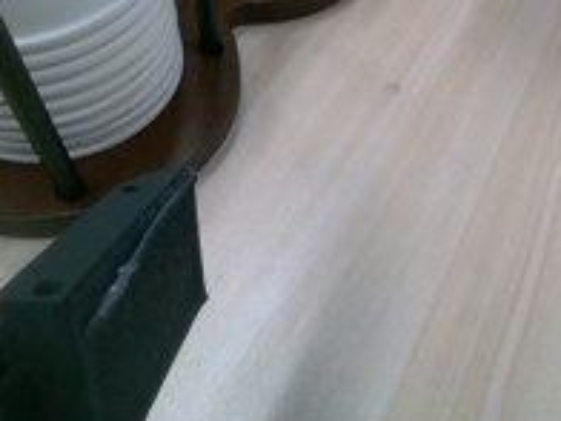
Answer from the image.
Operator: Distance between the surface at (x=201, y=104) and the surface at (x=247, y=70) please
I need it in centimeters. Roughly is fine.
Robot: The straight-line distance between the surface at (x=201, y=104) and the surface at (x=247, y=70) is 3 centimeters.
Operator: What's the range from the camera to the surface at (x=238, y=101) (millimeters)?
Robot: Looking through the camera, the surface at (x=238, y=101) is about 206 millimeters away.
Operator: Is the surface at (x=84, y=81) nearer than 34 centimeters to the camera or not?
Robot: Yes.
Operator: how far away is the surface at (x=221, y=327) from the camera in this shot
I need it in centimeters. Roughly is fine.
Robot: Relative to the camera, the surface at (x=221, y=327) sits at a depth of 17 centimeters.
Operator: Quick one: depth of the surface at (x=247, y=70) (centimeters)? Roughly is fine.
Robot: Relative to the camera, the surface at (x=247, y=70) sits at a depth of 22 centimeters.
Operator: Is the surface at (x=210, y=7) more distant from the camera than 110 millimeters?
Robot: Yes.
